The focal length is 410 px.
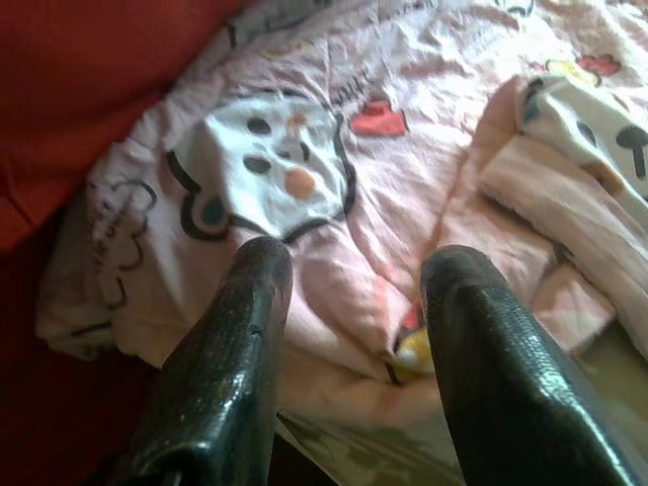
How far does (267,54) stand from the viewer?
0.489m

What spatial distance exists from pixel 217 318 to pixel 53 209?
1.299 feet

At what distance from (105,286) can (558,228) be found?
0.353 metres

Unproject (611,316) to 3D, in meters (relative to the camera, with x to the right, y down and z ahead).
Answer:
(0.176, 0.045, 0.250)

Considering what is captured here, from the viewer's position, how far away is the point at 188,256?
308mm

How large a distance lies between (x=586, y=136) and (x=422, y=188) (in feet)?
0.404

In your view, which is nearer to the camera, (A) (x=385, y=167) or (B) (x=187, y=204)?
(B) (x=187, y=204)

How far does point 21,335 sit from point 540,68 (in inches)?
26.24

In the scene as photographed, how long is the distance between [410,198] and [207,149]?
0.568 ft

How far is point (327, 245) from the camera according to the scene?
0.982ft

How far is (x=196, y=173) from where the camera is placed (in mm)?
334

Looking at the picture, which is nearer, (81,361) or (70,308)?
(70,308)

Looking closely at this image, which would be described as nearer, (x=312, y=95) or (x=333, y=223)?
(x=333, y=223)

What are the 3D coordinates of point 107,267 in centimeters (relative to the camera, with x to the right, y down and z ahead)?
(-18.5, 2.0, 34.3)

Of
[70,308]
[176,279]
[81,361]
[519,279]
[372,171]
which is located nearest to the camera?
[519,279]

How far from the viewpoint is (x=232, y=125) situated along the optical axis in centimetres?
35.6

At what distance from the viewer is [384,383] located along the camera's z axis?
25.3 centimetres

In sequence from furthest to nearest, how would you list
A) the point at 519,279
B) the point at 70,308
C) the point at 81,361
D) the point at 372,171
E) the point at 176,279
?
the point at 81,361, the point at 70,308, the point at 372,171, the point at 176,279, the point at 519,279

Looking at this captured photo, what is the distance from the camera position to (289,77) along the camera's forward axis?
1.381 feet

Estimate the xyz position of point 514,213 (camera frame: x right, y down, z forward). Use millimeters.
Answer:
(133, -22, 286)

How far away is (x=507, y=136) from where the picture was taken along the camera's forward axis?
0.337 m

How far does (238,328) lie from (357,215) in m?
0.269

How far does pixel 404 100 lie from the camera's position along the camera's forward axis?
1.407 feet
